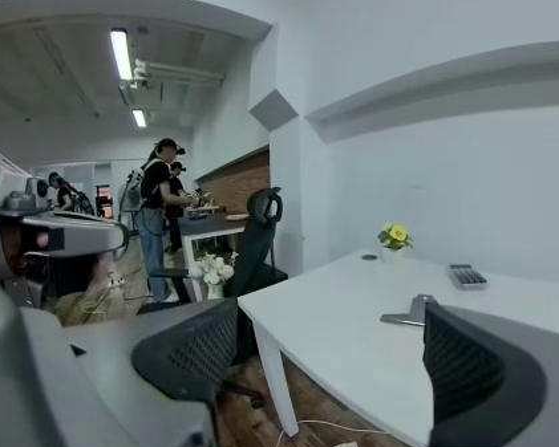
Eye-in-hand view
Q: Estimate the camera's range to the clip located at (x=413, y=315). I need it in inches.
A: About 13.8 in.
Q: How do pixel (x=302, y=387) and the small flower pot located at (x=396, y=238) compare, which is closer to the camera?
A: The small flower pot located at (x=396, y=238).
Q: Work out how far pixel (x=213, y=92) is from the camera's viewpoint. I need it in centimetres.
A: About 339.2 cm.
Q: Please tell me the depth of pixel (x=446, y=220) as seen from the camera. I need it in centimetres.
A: About 61.0 cm.
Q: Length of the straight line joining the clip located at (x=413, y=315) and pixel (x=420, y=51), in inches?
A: About 33.3 in.
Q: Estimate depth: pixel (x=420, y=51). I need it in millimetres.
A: About 435 mm.
